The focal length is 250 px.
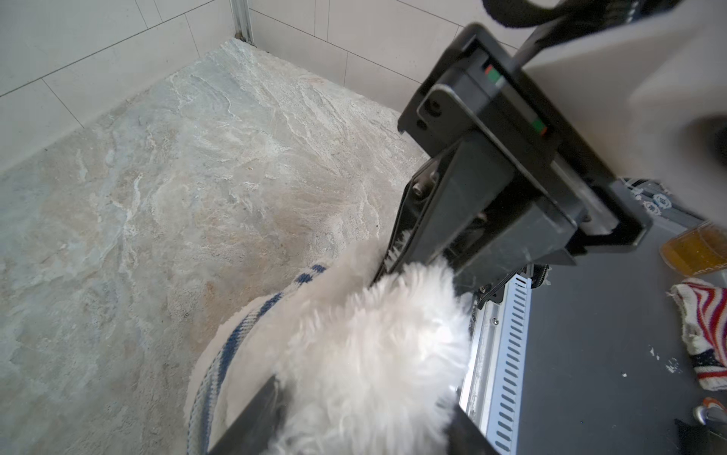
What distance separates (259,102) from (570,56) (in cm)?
62.0

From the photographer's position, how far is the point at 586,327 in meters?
0.421

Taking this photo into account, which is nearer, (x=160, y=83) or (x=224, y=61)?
(x=160, y=83)

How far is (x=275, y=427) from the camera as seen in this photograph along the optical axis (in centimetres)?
7.6

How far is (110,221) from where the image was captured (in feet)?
1.295

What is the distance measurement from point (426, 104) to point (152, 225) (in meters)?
0.457

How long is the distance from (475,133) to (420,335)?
0.224ft

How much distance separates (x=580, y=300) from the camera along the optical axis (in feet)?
1.461

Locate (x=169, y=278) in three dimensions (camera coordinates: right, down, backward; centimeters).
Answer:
(-26.1, 4.9, -36.7)

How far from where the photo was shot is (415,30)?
1.819 ft

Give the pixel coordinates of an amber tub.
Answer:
(695,247)

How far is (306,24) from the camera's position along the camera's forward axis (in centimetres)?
64.2

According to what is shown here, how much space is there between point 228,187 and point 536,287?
57.1 centimetres

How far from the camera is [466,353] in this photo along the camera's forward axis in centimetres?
8.0

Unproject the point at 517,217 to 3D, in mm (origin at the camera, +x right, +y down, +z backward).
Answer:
(60, -8, -91)

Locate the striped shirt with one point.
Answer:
[236,339]

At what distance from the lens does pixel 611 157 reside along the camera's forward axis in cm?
8.7

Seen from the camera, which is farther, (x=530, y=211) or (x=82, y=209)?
(x=82, y=209)

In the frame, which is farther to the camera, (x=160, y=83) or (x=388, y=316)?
(x=160, y=83)
